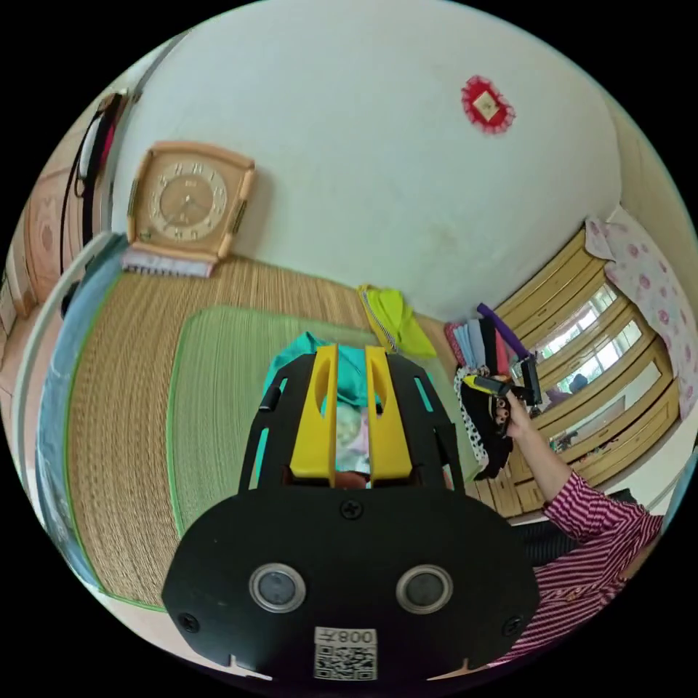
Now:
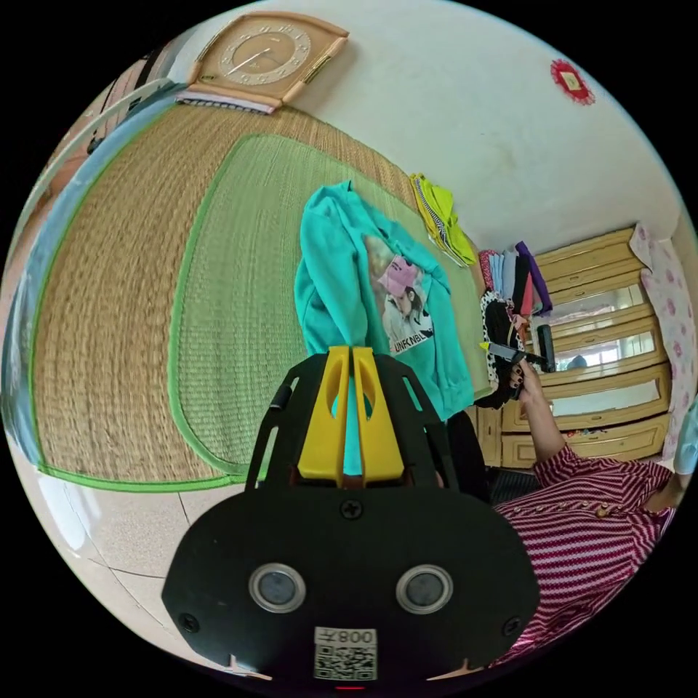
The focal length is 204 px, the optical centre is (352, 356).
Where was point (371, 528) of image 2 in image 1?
on the gripper
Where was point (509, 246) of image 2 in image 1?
[471, 310]
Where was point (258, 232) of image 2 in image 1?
[220, 435]
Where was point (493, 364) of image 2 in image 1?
[478, 442]
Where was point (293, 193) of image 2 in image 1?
[242, 378]
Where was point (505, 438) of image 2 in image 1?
[519, 487]
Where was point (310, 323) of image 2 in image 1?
hidden
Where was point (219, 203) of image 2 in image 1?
[183, 412]
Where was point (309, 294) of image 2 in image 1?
hidden
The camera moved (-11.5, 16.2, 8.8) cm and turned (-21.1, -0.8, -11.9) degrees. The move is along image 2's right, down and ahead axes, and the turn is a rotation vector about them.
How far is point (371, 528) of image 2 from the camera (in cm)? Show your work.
Same point in image 1: it moves with the camera, so can't triangulate
Depth by eye ~ 4.3 cm
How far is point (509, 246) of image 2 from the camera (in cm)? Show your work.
Same point in image 1: (471, 310)
Lens distortion: too large to triangulate
Depth by eye ~ 106.8 cm
